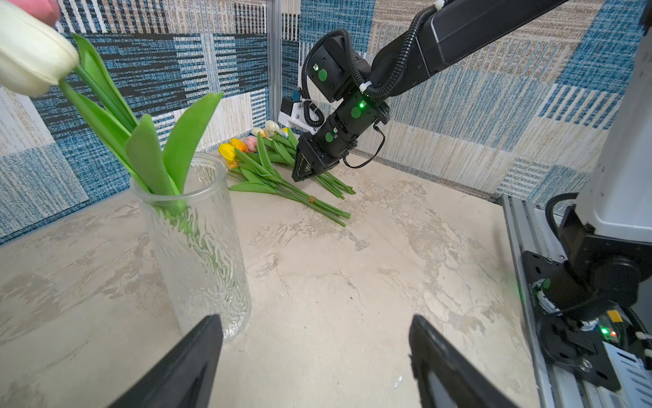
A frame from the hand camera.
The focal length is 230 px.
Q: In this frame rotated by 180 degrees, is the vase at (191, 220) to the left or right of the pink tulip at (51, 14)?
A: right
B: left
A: B
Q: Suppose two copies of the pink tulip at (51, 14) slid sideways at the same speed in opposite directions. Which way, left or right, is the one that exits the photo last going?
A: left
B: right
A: B
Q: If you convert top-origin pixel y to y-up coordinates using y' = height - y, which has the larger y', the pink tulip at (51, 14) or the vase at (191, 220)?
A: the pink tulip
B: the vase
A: A
